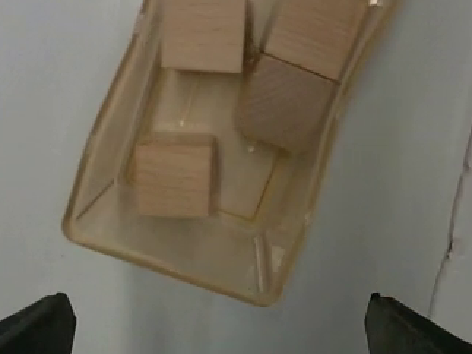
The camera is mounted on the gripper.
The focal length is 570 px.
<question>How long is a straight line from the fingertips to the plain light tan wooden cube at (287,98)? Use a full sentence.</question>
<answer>Distance from the claw tips to the plain light tan wooden cube at (287,98) is estimated at 99 mm.</answer>
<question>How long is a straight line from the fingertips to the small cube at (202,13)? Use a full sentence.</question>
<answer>Distance from the claw tips to the small cube at (202,13) is estimated at 112 mm.</answer>
